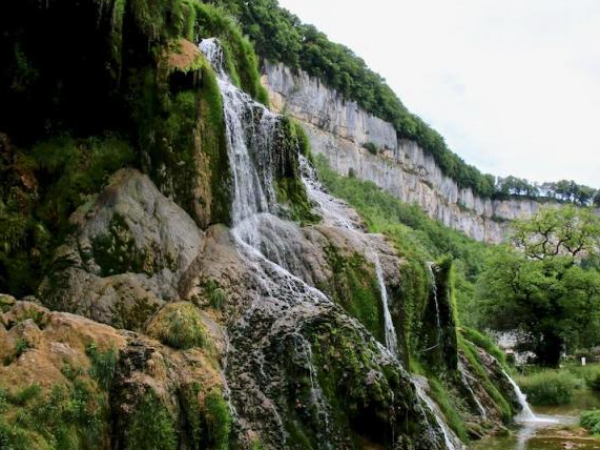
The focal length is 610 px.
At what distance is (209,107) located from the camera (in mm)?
15948

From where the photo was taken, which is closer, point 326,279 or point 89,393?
point 89,393

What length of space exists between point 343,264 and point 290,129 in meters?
4.83

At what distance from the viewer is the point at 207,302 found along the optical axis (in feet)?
41.3

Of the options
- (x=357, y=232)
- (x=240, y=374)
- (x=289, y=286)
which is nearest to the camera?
(x=240, y=374)

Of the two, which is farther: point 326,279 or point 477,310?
point 477,310

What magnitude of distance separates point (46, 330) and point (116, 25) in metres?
8.32

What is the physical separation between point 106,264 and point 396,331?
876cm

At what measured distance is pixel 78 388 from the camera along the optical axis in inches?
336

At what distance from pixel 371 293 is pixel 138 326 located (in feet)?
22.7

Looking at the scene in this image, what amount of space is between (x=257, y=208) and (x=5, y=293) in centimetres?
676

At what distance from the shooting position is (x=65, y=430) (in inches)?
313

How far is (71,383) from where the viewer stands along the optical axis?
27.9 feet

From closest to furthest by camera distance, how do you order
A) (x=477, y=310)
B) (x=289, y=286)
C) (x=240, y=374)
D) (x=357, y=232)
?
1. (x=240, y=374)
2. (x=289, y=286)
3. (x=357, y=232)
4. (x=477, y=310)

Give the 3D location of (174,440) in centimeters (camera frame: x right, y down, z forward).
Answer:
(-180, 309, 885)

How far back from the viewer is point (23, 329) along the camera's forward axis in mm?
9008

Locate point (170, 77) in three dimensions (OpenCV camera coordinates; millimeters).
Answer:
(-3274, -3741, 15693)

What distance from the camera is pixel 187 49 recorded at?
54.4 feet

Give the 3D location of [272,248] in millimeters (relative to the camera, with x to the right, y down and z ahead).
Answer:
(-686, 595, 15473)

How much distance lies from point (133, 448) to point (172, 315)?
9.68 feet

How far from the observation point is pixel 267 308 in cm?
1285

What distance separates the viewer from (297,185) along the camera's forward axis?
18.6 meters

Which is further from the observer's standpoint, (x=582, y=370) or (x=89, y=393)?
(x=582, y=370)
